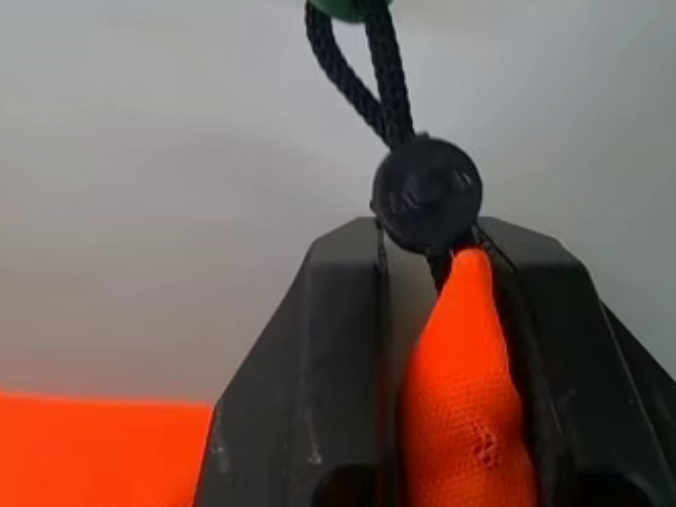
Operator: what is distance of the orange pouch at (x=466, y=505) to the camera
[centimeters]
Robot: around 6.7 centimeters
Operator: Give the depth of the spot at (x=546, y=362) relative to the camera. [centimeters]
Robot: around 7.0 centimeters
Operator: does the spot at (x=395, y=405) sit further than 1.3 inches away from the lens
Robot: yes
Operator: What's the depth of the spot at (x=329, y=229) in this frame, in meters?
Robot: around 0.099 meters
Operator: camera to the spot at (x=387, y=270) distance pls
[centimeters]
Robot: around 8.5 centimeters
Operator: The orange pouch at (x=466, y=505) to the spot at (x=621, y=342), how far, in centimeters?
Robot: around 2.2 centimeters
